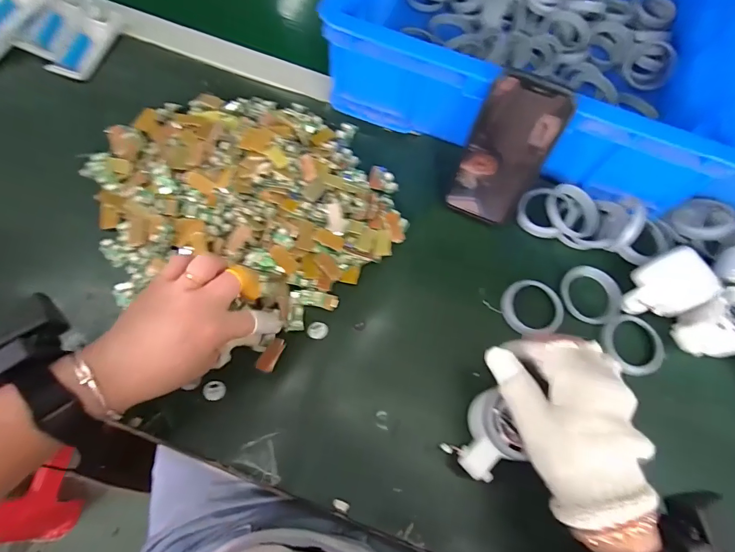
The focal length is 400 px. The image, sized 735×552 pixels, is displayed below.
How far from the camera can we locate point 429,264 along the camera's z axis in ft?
1.379

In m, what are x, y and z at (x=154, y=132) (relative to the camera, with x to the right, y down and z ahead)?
(-0.246, -0.166, 0.467)

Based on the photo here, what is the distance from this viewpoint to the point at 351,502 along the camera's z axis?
1.126 feet

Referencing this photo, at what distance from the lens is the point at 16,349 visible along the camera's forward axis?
261mm

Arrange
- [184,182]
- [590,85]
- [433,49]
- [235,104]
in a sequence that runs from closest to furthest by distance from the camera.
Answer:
[433,49]
[184,182]
[235,104]
[590,85]

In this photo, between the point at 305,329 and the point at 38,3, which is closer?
the point at 305,329

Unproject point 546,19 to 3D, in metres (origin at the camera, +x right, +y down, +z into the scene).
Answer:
(0.241, -0.345, 0.543)

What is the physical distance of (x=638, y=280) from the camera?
0.418 m

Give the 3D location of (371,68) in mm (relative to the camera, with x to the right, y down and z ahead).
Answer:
(5, -217, 423)

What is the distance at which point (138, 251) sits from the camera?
1.325ft

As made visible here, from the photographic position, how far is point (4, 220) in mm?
591

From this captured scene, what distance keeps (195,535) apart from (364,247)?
0.375 metres

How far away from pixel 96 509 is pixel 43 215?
81.1 centimetres

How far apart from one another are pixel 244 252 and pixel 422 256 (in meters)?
0.181

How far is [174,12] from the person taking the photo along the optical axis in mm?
853

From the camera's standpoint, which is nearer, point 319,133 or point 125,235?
point 125,235

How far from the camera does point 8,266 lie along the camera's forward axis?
609mm

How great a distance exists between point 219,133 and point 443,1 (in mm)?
374

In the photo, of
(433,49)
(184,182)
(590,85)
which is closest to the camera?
(433,49)

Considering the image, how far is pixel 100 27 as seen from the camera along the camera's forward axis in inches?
20.07

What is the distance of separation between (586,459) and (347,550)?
235mm

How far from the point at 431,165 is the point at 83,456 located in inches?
34.33

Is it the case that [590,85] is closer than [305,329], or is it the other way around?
[305,329]
